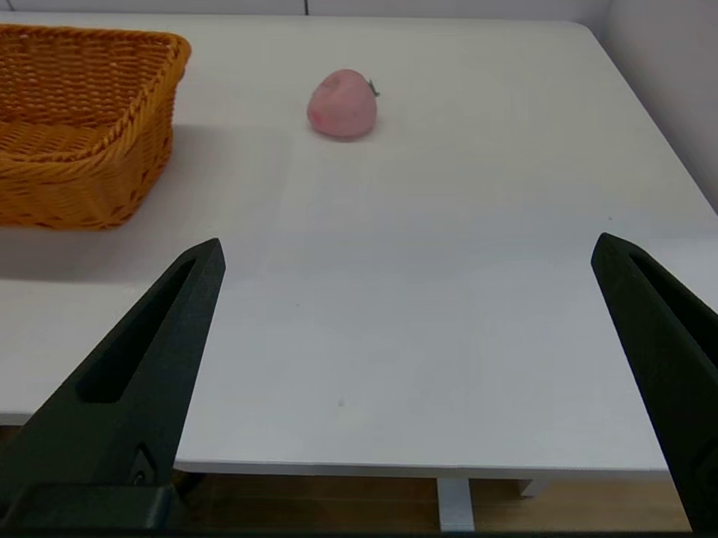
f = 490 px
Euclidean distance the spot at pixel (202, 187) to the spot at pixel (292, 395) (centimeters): 18
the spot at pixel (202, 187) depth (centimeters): 36
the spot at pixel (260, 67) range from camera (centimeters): 49
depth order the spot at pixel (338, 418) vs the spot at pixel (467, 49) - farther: spot at pixel (467, 49)
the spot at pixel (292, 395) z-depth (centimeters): 25
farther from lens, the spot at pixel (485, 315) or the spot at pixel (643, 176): spot at pixel (643, 176)
